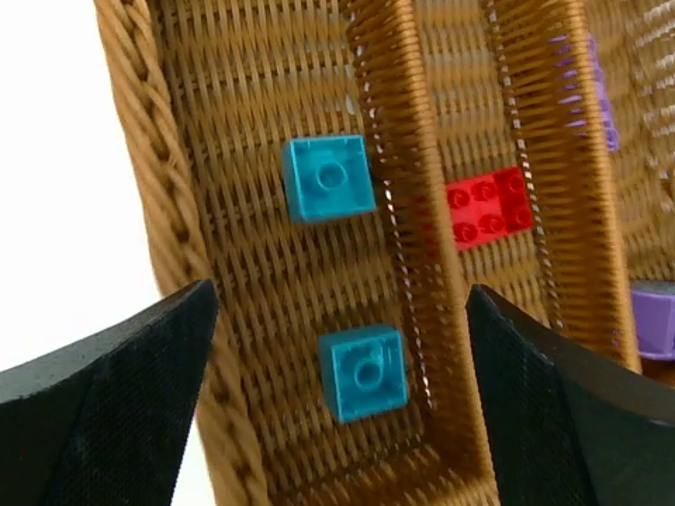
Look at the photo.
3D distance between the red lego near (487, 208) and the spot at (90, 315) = 177 millimeters
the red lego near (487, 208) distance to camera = 254 millimeters
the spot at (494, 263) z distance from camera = 276 millimeters
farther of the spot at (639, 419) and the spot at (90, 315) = the spot at (90, 315)
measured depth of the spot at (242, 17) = 229 millimeters
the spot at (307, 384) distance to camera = 244 millimeters
